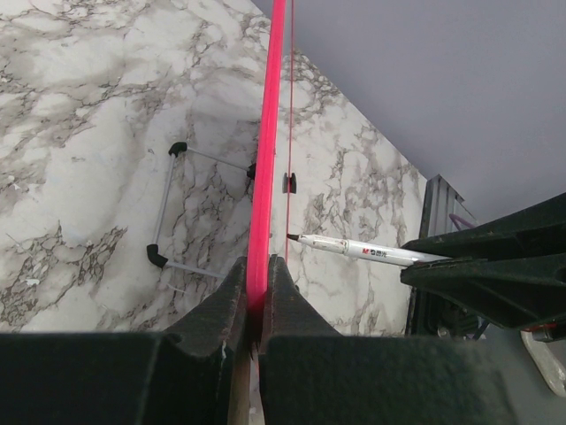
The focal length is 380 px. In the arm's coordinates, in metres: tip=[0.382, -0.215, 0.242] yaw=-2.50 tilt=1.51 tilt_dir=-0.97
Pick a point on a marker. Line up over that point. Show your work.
Marker: at (357, 250)
Spot straight below the gripper: (112, 381)
Offset right in the image ≈ 0.076 m
Offset up in the image ≈ 0.042 m
Image right, in the arm's axes = (cos(yaw), sin(yaw)) = (cos(-2.50), sin(-2.50)) = (-0.801, -0.598)
Image up, in the arm's axes = (-sin(yaw), cos(yaw)) = (0.598, -0.801)
Move = offset right × image right + offset up × image up = 0.076 × (-0.801, -0.598) + 0.042 × (0.598, -0.801) = (-0.036, -0.079) m
New position = tip + move = (0.382, -0.215) + (-0.036, -0.079) = (0.346, -0.294) m
Distance to move = √((-0.036)² + (-0.079)²) = 0.087 m
Lined up already (within 0.02 m)? 0.087 ≥ 0.02, so no
